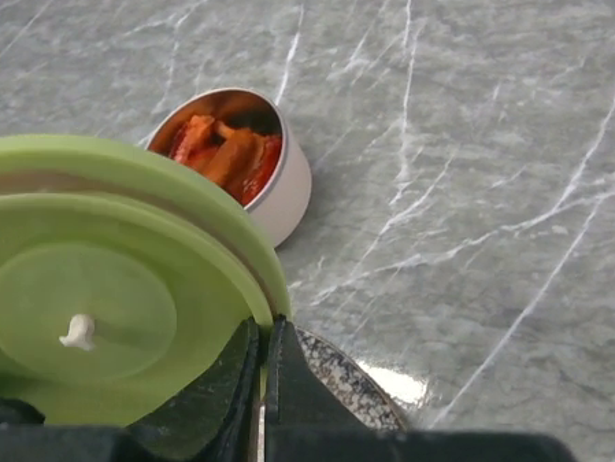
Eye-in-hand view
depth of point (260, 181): 14 inches.
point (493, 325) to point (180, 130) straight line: 10 inches.
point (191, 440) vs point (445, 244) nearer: Point (191, 440).
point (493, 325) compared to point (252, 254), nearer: Point (252, 254).
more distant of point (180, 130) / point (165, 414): Point (180, 130).
